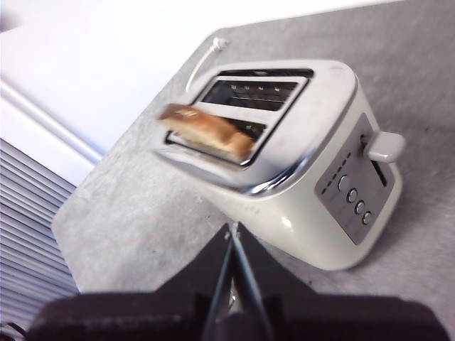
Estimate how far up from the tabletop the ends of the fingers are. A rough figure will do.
About 25 cm
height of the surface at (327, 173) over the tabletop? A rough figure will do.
About 15 cm
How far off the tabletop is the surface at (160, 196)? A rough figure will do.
About 0 cm
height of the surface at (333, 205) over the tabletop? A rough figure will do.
About 12 cm
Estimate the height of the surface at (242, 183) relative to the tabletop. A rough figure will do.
About 18 cm
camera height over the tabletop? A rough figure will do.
About 35 cm
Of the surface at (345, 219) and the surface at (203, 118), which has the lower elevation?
The surface at (345, 219)
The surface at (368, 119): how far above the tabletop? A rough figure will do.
About 14 cm
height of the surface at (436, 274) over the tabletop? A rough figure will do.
About 0 cm
